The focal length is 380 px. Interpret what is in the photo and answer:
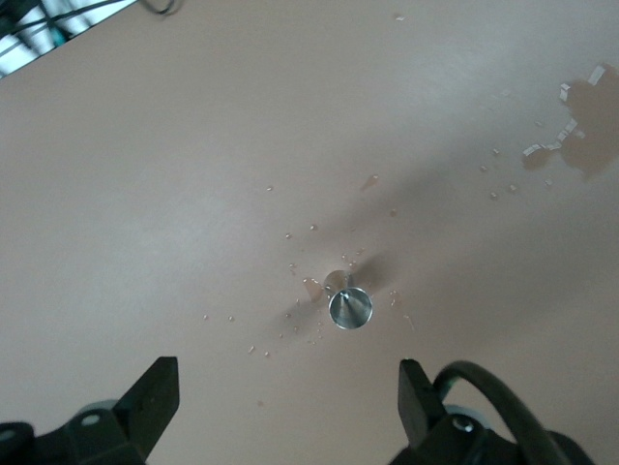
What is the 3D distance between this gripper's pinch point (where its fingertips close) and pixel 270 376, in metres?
0.40

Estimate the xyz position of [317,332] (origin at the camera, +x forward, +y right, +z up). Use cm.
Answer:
(53.4, 0.7, -13.7)

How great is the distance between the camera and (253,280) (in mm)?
521

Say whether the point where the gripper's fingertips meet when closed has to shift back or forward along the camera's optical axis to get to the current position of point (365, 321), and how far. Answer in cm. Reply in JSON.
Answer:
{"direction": "forward", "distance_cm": 25.4}

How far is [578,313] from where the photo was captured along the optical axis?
55.2 centimetres

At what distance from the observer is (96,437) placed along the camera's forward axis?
0.317 feet

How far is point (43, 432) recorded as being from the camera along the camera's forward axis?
530mm

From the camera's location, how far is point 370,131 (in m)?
0.51

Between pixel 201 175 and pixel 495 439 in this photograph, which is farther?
pixel 201 175

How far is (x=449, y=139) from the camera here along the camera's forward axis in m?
0.51

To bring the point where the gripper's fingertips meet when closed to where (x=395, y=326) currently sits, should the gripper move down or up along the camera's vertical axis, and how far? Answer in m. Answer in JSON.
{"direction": "down", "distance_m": 0.068}

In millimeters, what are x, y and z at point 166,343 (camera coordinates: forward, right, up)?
(525, -205, -150)

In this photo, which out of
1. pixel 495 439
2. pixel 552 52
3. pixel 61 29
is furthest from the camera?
pixel 552 52

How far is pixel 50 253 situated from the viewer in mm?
503

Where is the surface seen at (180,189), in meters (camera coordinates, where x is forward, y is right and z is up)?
(0.502, -0.177, 0.063)

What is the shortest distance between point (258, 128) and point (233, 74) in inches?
3.01

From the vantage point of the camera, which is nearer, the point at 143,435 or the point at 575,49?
the point at 143,435

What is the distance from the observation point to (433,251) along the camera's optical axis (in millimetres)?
530

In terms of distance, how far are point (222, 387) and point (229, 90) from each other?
0.41 m

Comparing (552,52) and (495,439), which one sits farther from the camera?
(552,52)

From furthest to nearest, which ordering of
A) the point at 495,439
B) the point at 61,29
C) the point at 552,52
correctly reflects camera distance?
the point at 552,52
the point at 61,29
the point at 495,439

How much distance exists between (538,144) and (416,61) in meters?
0.21

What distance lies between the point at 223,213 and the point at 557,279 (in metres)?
0.49

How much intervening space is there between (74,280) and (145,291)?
0.314 feet

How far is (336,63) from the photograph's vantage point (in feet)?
1.62

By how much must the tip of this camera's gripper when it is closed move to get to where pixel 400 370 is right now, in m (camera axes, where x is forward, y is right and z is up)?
(-0.017, 0.045, 0.009)

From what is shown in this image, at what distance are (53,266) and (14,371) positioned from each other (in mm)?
160
